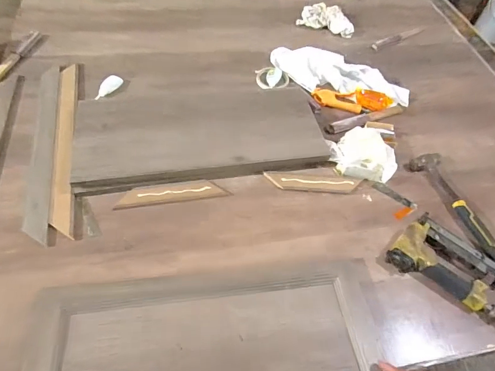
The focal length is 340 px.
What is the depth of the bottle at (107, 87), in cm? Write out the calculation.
Opposite edges: (94, 99), (120, 77)
True span ~ 8.8 cm
Apparent span = sqrt((120 - 94)**2 + (99 - 77)**2) = 34 px
Distance = focal length * true span / apparent span = 340 * 8.8 / 34 = 88.0 cm
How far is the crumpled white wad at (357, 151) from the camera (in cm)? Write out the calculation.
Opposite edges: (329, 157), (395, 158)
True span ~ 15.5 cm
Apparent span = sqrt((395 - 329)**2 + (158 - 157)**2) = 66 px
Distance = focal length * true span / apparent span = 340 * 15.5 / 66 = 79.8 cm
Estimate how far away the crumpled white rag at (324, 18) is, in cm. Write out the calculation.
Opposite edges: (300, 14), (354, 28)
True span ~ 18.6 cm
Apparent span = sqrt((354 - 300)**2 + (28 - 14)**2) = 56 px
Distance = focal length * true span / apparent span = 340 * 18.6 / 56 = 112.9 cm
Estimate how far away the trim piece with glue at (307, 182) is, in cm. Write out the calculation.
Opposite edges: (263, 175), (361, 182)
True span ~ 22.1 cm
Apparent span = sqrt((361 - 263)**2 + (182 - 175)**2) = 98 px
Distance = focal length * true span / apparent span = 340 * 22.1 / 98 = 76.7 cm
